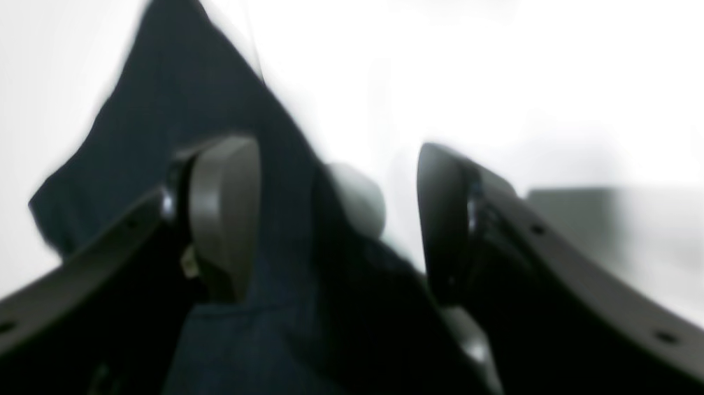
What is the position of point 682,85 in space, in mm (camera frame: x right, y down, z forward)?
(91, -31, 109)

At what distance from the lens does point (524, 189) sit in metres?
0.128

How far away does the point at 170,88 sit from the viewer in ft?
0.547

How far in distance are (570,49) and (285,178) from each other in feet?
0.337

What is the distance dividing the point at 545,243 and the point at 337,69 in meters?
0.107

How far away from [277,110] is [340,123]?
27 mm

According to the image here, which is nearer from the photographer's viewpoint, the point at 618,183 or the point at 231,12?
the point at 618,183

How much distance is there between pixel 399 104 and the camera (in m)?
0.142

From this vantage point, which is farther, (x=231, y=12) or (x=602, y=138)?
(x=231, y=12)

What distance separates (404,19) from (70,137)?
20.9cm

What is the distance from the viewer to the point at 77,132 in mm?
220

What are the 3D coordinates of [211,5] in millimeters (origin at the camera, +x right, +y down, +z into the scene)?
(-65, -88, 172)

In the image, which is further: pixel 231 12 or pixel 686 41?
pixel 231 12

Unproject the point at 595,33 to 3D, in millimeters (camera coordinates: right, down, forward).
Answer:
(72, -49, 116)

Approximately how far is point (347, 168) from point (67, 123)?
191mm

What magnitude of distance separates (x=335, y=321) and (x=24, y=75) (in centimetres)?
26.5

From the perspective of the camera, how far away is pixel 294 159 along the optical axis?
0.482 feet

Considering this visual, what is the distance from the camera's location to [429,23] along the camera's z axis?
135 mm

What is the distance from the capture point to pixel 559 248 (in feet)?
0.228

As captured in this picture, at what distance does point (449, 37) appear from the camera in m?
0.133

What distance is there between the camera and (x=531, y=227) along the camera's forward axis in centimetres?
7.4
